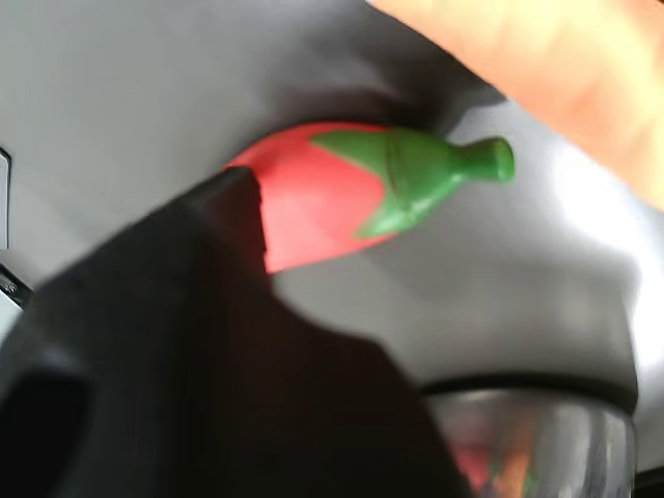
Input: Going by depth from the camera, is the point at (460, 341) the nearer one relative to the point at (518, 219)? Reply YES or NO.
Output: NO
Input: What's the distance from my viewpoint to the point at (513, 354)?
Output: The point at (513, 354) sits about 19.9 cm away.
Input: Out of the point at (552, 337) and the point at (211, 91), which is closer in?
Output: the point at (211, 91)
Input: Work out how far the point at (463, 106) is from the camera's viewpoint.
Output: Somewhere near 11.7 cm.
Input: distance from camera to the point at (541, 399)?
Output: The depth is 19.3 cm.
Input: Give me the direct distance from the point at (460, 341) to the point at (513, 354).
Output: Roughly 2.9 cm in a straight line.
